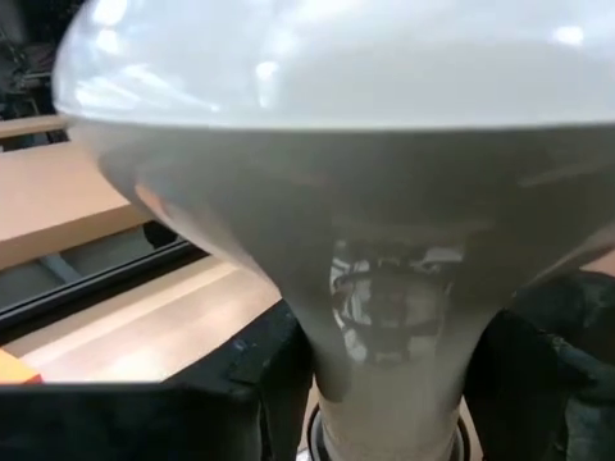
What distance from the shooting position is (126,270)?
386mm

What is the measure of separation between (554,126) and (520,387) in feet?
0.141

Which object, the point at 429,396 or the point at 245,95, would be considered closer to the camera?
the point at 245,95

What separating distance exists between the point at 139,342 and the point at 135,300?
66 millimetres

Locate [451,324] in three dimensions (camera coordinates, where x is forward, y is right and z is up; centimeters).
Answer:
(6.7, 2.4, -1.6)

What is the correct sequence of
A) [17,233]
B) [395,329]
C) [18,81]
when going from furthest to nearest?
1. [18,81]
2. [17,233]
3. [395,329]

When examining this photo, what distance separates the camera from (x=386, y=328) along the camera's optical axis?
67 millimetres

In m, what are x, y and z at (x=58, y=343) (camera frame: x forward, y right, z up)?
(0.300, -0.174, -0.080)

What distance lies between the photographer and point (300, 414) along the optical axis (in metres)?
0.085

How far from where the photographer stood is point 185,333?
1.020 feet

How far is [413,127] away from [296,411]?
0.061m

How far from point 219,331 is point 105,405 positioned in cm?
28.6

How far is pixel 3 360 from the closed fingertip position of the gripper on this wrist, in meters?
0.270

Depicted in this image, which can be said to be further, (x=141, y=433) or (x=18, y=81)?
(x=18, y=81)

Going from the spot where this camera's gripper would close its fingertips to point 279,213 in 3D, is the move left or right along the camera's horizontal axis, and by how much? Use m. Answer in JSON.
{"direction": "left", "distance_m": 0.021}

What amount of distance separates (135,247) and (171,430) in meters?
0.428

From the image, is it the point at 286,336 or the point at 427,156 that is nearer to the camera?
the point at 427,156

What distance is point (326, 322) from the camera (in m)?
0.071

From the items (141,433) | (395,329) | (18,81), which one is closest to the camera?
(141,433)

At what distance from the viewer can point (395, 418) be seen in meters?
0.080

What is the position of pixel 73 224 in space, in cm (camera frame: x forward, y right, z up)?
(40.3, -21.9, 0.5)

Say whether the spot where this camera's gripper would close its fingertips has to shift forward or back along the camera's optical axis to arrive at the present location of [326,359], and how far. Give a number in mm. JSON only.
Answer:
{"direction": "back", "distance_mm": 30}

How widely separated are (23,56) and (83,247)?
202.4 cm

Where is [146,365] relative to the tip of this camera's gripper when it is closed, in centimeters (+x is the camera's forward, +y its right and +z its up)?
(16.8, -12.2, -6.8)

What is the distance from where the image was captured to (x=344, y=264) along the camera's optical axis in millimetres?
60

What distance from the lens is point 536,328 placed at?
0.075m

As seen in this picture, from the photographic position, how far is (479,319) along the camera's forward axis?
0.068 metres
